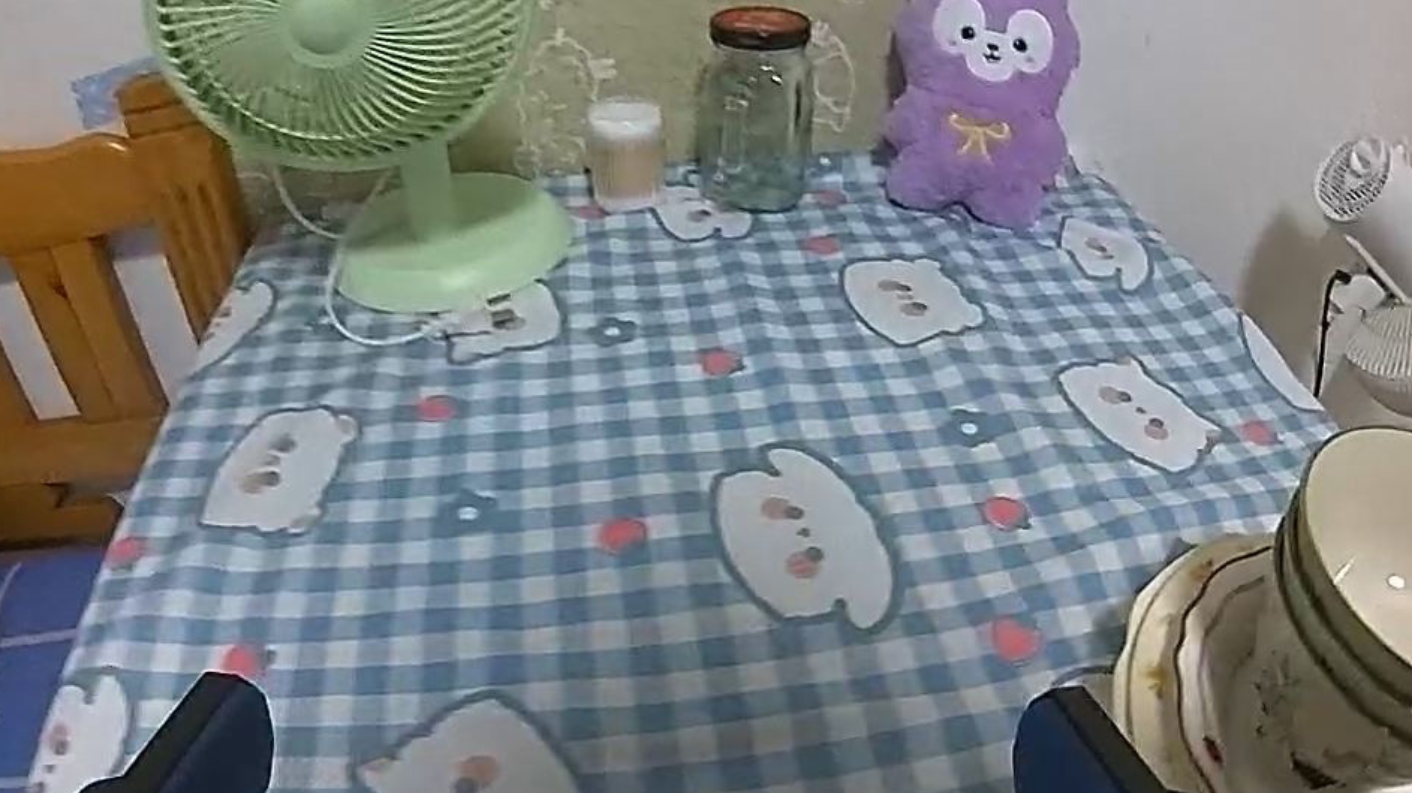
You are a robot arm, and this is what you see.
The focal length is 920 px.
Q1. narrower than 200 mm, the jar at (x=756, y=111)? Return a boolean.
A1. true

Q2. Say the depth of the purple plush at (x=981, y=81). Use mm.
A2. The purple plush at (x=981, y=81) sits about 593 mm away.

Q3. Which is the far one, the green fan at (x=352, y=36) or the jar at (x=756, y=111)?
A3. The jar.

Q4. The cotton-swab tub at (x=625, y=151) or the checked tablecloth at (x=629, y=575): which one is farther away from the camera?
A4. I'd go with the cotton-swab tub.

